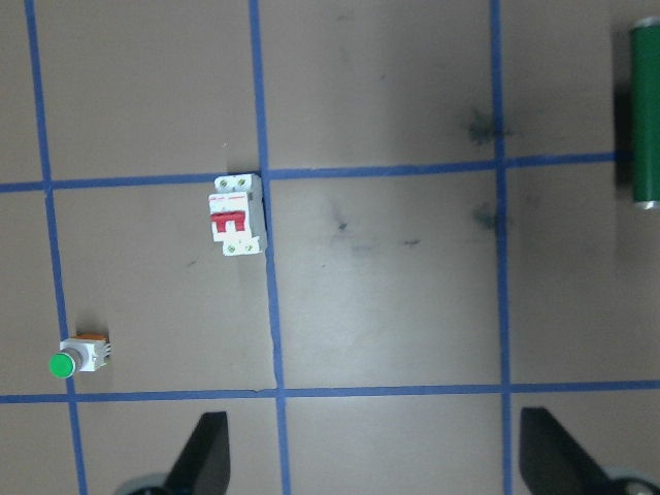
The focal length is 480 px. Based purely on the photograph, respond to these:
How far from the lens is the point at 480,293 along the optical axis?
0.497 m

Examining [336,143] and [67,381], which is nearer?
[336,143]

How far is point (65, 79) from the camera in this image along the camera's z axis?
50.2 centimetres

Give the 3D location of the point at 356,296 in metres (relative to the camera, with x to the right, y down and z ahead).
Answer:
(0.022, 0.055, 0.506)

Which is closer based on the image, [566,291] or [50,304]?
[566,291]

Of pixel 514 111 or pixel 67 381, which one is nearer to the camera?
pixel 514 111

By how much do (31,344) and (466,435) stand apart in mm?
492

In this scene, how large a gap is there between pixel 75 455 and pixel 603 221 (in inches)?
24.87

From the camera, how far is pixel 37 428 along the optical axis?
543 mm

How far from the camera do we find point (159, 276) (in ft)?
1.694

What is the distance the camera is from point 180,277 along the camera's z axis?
1.690ft

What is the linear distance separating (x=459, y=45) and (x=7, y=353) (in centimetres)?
59.2

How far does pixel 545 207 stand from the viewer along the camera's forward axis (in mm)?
485

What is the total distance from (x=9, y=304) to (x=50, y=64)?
26.6cm

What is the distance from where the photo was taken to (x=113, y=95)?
0.500 meters

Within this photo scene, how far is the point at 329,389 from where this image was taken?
20.38 inches

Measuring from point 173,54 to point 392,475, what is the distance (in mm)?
507

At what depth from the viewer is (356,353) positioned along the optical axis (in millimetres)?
512

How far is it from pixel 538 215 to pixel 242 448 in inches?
15.96

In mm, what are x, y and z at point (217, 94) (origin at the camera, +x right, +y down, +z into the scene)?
(-123, -156, 494)

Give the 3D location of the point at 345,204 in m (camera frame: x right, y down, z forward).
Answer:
(0.011, -0.042, 0.497)
